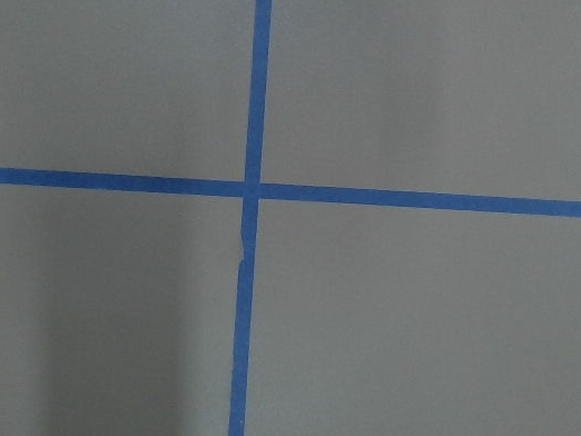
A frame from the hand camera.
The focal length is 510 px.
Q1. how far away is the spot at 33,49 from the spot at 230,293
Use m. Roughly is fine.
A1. My estimate is 0.20 m.

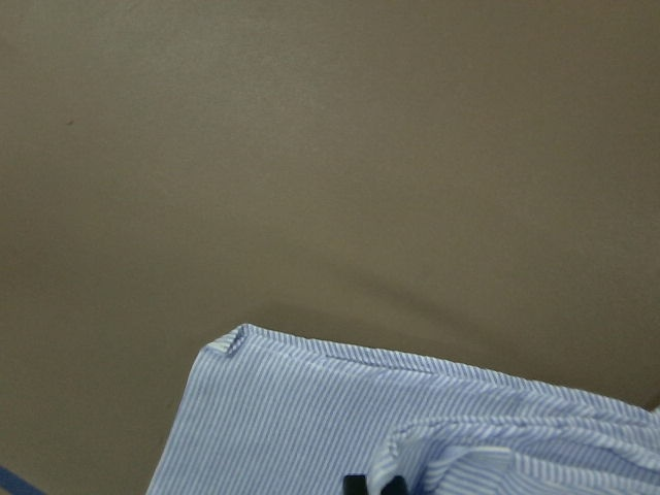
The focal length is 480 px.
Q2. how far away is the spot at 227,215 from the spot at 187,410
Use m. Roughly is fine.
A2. My estimate is 0.10 m.

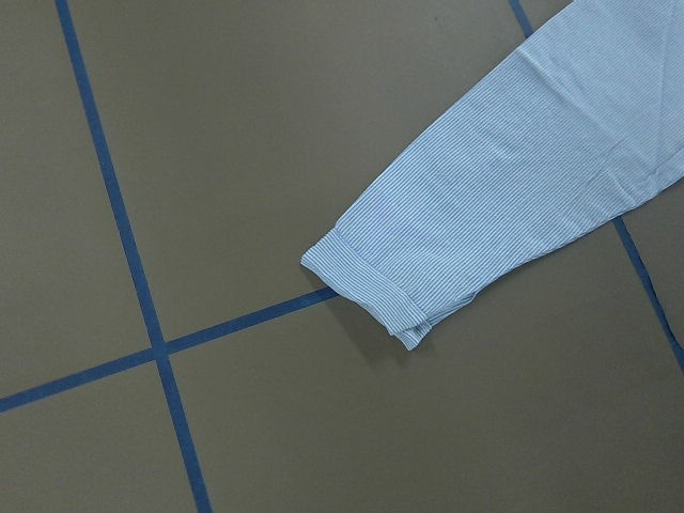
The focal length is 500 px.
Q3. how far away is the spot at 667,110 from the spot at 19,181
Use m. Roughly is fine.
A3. My estimate is 0.57 m.

